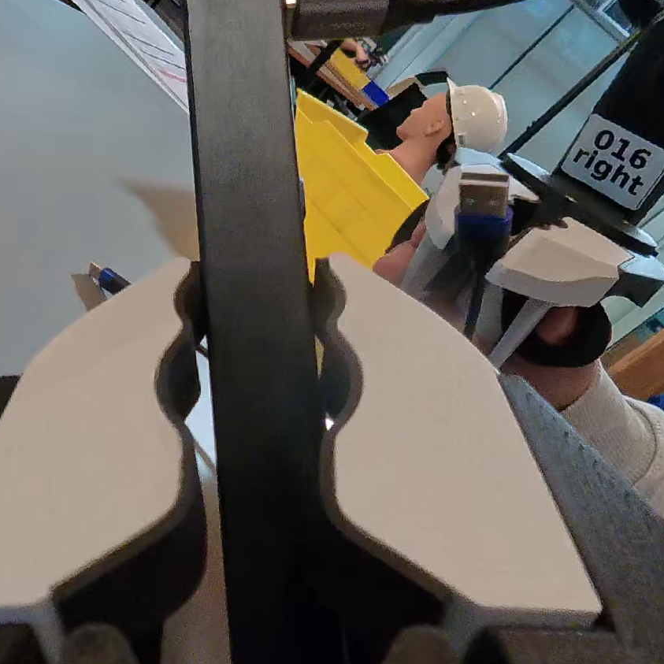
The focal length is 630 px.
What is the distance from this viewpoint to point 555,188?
0.906ft

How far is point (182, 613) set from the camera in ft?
0.646

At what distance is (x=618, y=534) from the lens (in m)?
0.075

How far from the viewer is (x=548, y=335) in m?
0.268

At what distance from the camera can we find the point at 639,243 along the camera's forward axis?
263 mm

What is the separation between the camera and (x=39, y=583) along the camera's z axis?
0.064 metres

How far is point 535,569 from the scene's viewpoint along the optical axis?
70 millimetres

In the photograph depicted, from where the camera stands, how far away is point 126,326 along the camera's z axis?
0.100 metres
